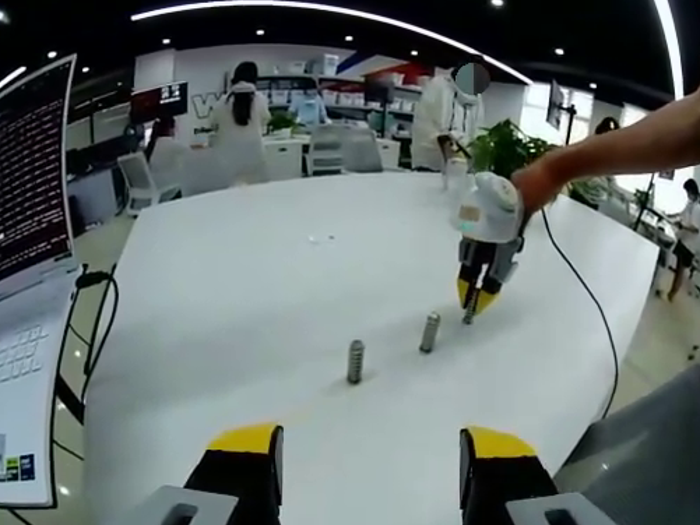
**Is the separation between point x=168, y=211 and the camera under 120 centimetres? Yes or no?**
yes

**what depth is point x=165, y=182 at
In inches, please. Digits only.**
73.2

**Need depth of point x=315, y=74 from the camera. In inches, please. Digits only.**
192.4

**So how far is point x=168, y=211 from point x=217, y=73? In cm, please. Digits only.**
518.9

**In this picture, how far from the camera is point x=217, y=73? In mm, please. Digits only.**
4282

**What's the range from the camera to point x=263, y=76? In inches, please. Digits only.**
180.8

